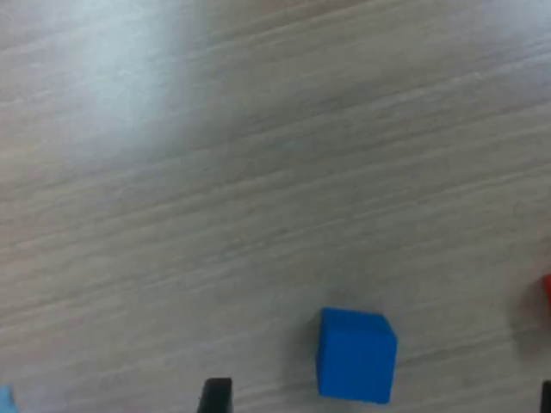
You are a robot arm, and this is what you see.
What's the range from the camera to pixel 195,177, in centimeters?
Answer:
21.2 cm
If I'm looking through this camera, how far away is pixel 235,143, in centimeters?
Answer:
21.0 cm
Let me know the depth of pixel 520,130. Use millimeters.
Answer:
207 mm
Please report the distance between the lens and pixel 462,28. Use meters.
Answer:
0.203 m
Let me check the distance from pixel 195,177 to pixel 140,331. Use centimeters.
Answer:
6.8 cm
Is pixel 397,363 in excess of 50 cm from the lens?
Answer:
no
